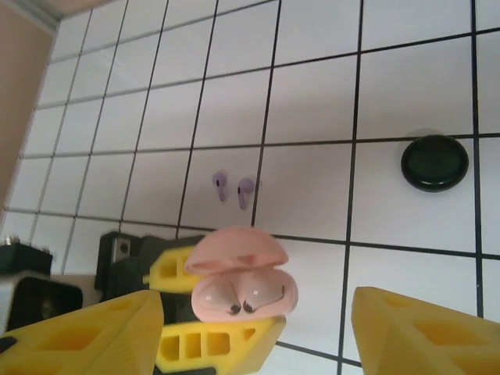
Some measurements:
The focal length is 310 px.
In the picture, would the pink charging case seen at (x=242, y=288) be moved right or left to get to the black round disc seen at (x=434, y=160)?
right
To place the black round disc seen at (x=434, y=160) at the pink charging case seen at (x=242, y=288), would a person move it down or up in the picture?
down
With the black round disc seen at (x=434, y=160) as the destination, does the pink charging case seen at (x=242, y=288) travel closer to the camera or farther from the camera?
farther
